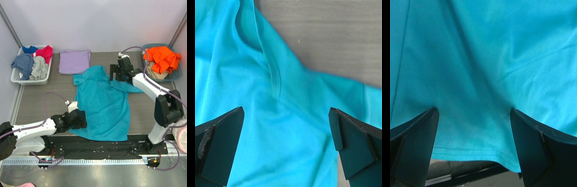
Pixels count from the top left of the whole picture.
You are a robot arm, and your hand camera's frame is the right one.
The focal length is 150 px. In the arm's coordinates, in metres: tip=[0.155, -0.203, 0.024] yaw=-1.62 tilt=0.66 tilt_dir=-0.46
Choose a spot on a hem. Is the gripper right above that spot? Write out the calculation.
Hem: pixel (469, 150)
Where the gripper would land: (470, 108)
Error right in the image ≈ -0.001 m
Error up in the image ≈ -0.051 m
Image right, in the arm's axes = (cos(yaw), sin(yaw)) = (cos(-1.62), sin(-1.62)) = (-0.049, -0.999)
Image up, in the arm's axes = (-sin(yaw), cos(yaw)) = (0.999, -0.049)
Move = error right · image right + error up · image up = -0.001 · (-0.049, -0.999) + (-0.051) · (0.999, -0.049) = (-0.051, 0.003) m
Target = tip + move = (0.155, -0.203) + (-0.051, 0.003) = (0.104, -0.200) m
Length of the move = √((-0.051)² + 0.003²) = 0.051 m
Lined up (within 0.02 m)? 0.051 ≥ 0.02, so no
